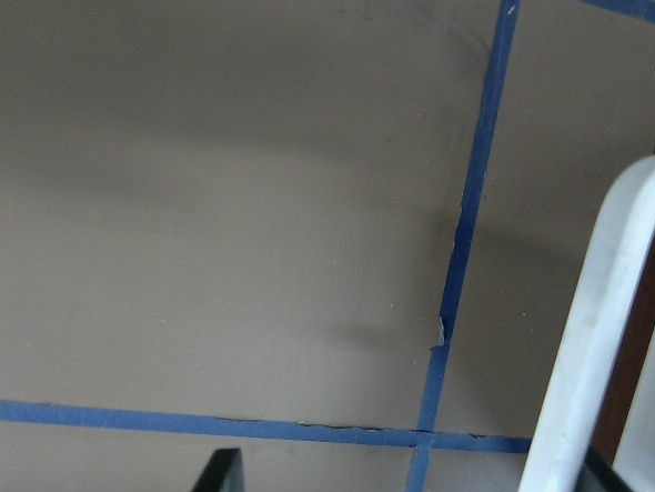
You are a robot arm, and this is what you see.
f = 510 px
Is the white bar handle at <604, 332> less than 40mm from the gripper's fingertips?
nope
